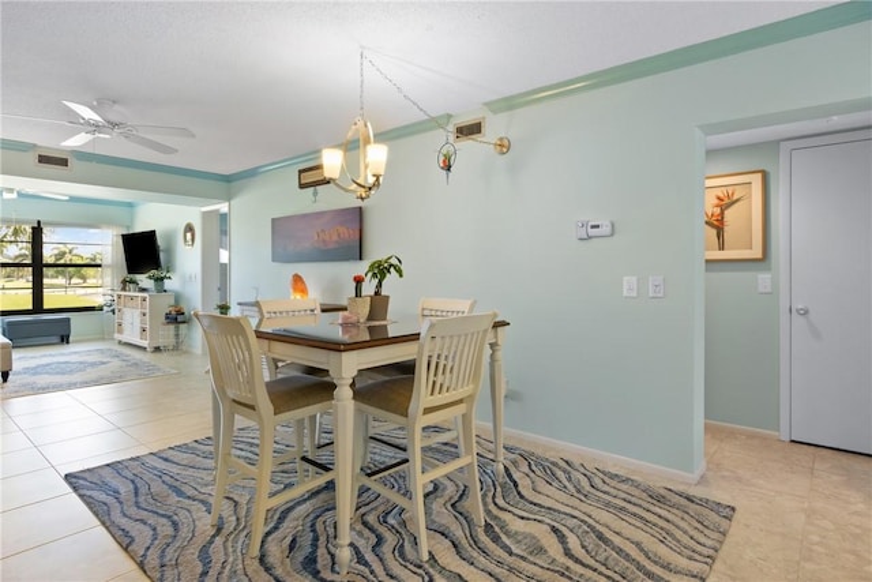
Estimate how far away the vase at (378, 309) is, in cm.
262.7
